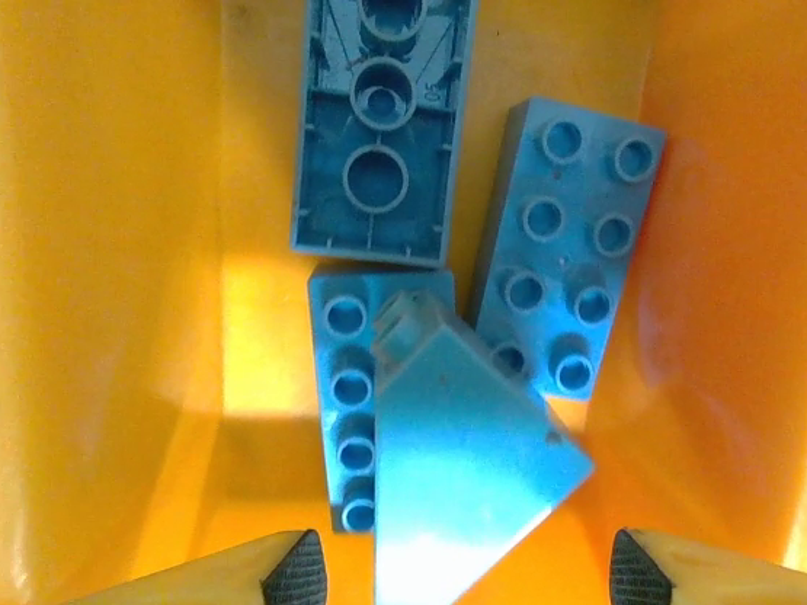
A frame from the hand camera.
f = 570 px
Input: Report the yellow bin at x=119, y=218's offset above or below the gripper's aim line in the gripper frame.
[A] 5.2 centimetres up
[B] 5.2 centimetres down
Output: [A] 5.2 centimetres up
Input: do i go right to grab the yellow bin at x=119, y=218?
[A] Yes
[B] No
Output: [B] No
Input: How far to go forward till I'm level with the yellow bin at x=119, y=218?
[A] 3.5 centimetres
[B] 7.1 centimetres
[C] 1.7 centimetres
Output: [C] 1.7 centimetres
